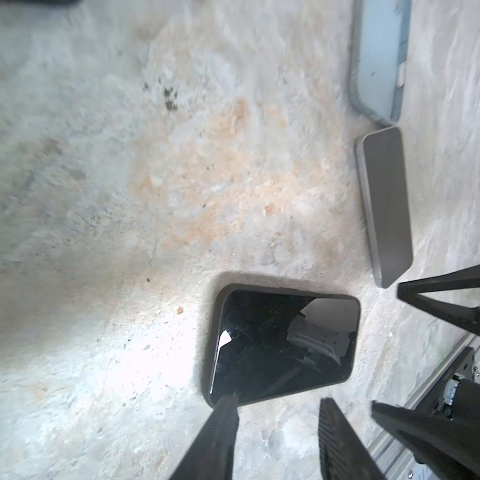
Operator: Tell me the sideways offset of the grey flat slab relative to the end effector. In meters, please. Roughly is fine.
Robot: right: 0.11
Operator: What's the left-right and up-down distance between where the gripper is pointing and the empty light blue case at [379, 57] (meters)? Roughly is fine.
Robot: right: 0.10 and up: 0.13
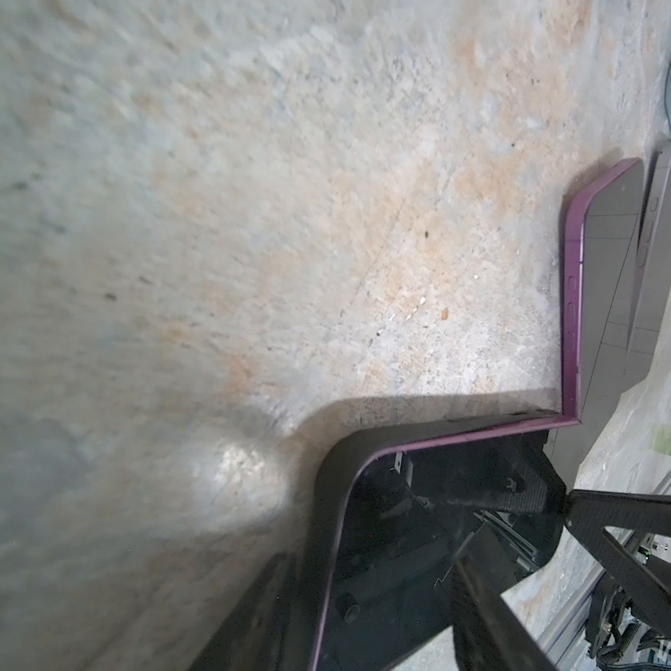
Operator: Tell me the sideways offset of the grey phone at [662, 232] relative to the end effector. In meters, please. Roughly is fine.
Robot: right: 0.19
